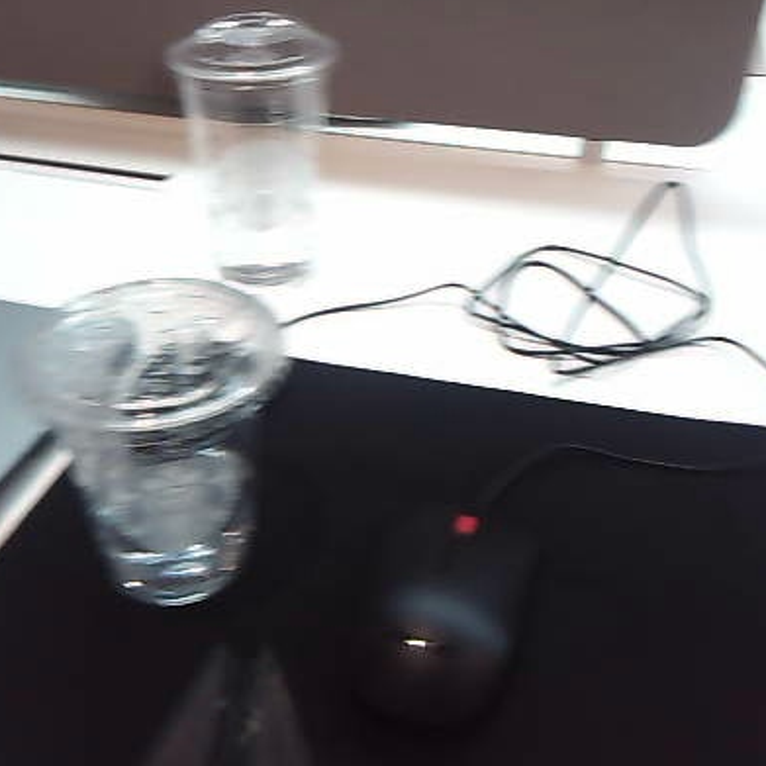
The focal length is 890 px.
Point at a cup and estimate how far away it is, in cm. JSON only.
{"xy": [151, 375], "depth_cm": 30.4}
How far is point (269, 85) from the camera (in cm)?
48.1
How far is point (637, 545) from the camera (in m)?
0.378
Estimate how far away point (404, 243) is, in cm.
62.0
